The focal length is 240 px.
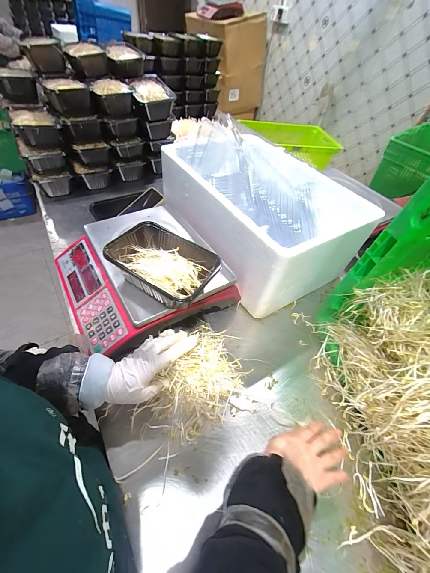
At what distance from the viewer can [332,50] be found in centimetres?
178.6

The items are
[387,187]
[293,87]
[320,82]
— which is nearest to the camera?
[387,187]

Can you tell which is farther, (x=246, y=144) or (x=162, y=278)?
(x=246, y=144)

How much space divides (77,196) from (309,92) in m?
2.200

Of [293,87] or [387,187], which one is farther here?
[293,87]

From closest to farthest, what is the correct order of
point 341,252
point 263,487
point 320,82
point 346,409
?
point 263,487 → point 346,409 → point 341,252 → point 320,82

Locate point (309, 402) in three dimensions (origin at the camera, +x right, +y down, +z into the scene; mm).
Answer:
(176, 217, 452)

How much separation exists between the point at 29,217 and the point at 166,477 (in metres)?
2.381

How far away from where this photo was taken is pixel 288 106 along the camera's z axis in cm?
234.2

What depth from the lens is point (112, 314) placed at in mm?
449

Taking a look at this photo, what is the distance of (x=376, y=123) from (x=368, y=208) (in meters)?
1.775

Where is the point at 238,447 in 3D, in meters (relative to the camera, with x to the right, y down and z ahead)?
(0.038, 0.265, 0.392)

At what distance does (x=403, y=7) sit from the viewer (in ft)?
4.646

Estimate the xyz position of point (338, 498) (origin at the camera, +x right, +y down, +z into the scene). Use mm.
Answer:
(187, 323, 365)

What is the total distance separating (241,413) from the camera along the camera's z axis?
425 millimetres

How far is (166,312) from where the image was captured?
430 mm

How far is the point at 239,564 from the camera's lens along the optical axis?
21.2 centimetres

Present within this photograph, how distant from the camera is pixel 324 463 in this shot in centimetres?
35.9

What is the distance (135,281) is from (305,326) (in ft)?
1.263

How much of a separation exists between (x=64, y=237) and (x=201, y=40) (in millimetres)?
1375

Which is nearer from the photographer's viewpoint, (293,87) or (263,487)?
(263,487)

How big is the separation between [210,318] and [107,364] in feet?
0.814

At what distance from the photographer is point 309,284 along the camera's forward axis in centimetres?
58.3
